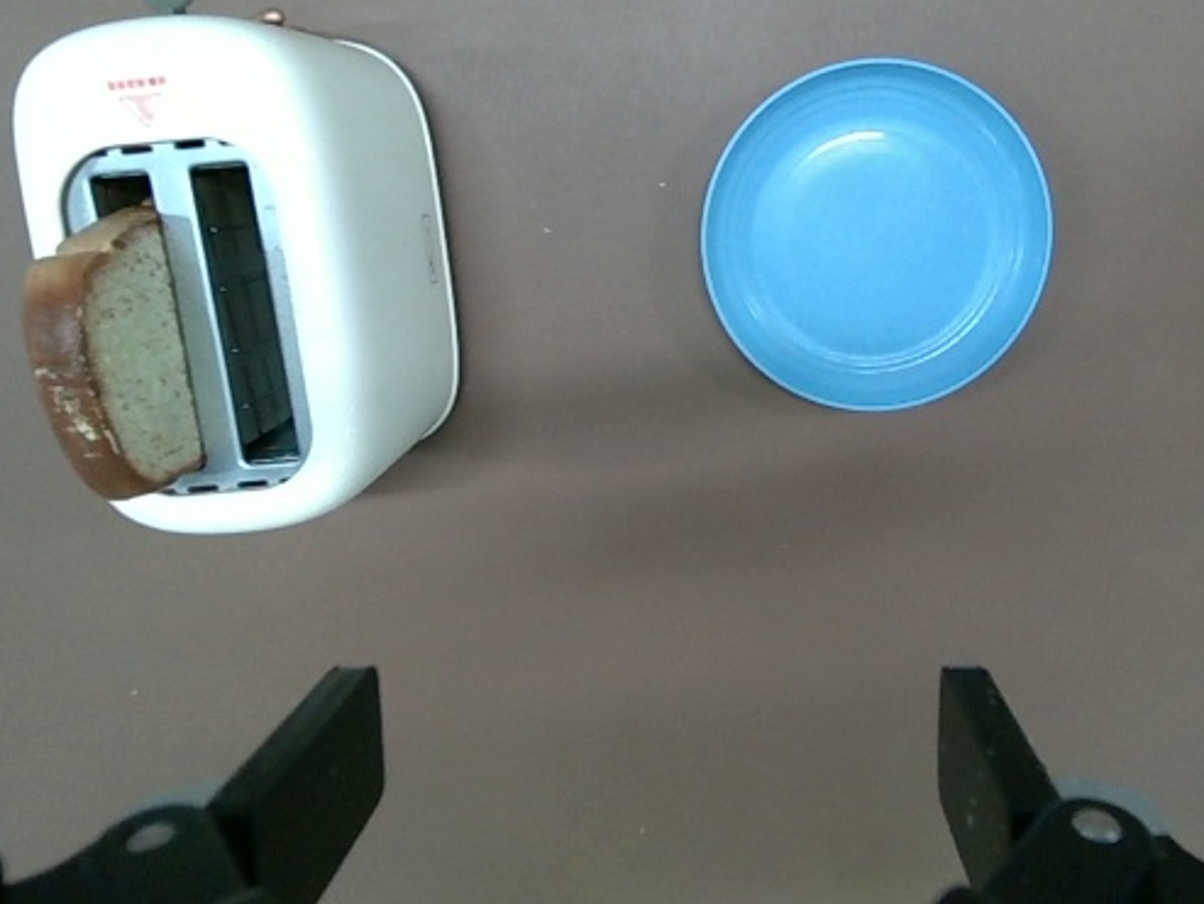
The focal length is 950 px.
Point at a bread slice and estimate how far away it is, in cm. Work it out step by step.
Position in the image: (106, 340)
Edge pixels: (83, 230), (135, 493)
Apparent span = √((135 − 83)² + (493 − 230)²) = 268 px
Actual span ≈ 10.2 cm
Depth = focal length × actual span ÷ apparent span = 950 × 10.2 ÷ 268 = 36.2 cm
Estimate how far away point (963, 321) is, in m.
0.56
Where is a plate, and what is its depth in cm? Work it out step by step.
Position in the image: (875, 238)
Edge pixels: (876, 59), (876, 409)
Apparent span = 409 − 59 = 350 px
Actual span ≈ 19.8 cm
Depth = focal length × actual span ÷ apparent span = 950 × 19.8 ÷ 350 = 53.7 cm
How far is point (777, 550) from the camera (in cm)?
58.9
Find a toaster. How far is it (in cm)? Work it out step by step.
Position in the image: (279, 147)
Edge pixels: (200, 15), (285, 523)
Apparent span = √((285 − 200)² + (523 − 15)²) = 515 px
Actual span ≈ 21.6 cm
Depth = focal length × actual span ÷ apparent span = 950 × 21.6 ÷ 515 = 39.8 cm
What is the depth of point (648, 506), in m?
0.58
